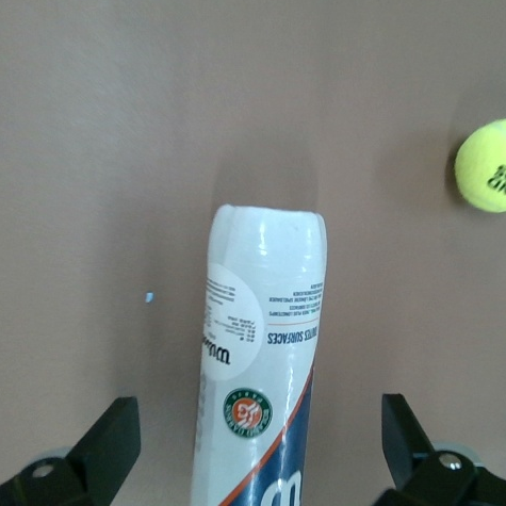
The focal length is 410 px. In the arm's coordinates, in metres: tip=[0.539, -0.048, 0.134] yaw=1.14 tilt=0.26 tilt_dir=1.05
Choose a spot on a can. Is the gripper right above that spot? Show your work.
Can: pixel (259, 357)
Spot straight below the gripper: (234, 340)
Offset right in the image: about 0.012 m
Offset up in the image: about -0.010 m
Image right, in the arm's axes = (cos(yaw), sin(yaw)) = (cos(1.14), sin(1.14)) = (0.418, 0.909)
Image up, in the arm's axes = (-sin(yaw), cos(yaw)) = (-0.909, 0.418)
Move = offset right * image right + offset up * image up = 0.012 * (0.418, 0.909) + (-0.010) * (-0.909, 0.418) = (0.014, 0.007) m
Target = tip + move = (0.539, -0.048) + (0.014, 0.007) = (0.553, -0.041) m
Length of the move = sqrt(0.014^2 + 0.007^2) = 0.016 m
Lined up (within 0.02 m)? 0.016 < 0.02, so yes
